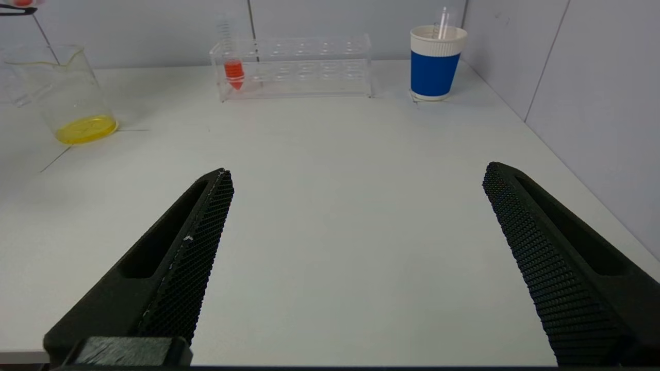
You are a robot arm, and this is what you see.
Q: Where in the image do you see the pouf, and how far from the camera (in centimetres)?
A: I can't find the pouf in this picture.
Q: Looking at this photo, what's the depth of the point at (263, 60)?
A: I'd estimate 66.9 centimetres.
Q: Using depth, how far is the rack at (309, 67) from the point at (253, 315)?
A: They're about 47.2 centimetres apart.
